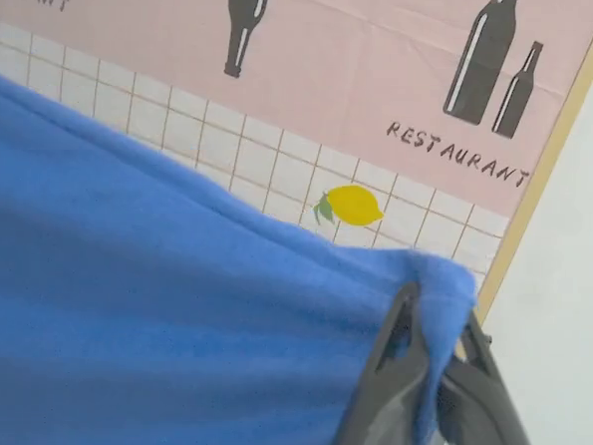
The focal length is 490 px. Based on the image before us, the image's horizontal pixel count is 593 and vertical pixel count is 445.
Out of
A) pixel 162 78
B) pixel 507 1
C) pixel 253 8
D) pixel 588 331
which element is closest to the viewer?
pixel 507 1

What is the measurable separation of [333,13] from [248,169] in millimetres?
214

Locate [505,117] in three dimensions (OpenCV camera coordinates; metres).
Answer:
(0.239, -0.123, 0.538)

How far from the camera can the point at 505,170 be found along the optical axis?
21.66 inches

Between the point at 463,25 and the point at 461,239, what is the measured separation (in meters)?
0.25

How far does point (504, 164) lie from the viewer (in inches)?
21.62

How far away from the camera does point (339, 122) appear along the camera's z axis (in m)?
0.61

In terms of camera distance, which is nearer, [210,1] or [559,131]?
[559,131]

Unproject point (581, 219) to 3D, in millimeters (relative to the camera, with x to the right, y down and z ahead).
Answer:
(440, -8, 694)

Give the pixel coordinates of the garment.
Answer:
(76, 292)

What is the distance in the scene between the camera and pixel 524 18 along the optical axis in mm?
506

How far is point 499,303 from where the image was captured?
0.78 m

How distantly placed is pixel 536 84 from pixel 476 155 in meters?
0.10

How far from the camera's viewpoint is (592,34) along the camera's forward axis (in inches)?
19.13

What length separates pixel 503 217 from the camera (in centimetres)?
56.2

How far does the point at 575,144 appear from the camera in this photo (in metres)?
0.66

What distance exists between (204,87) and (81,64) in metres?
0.17
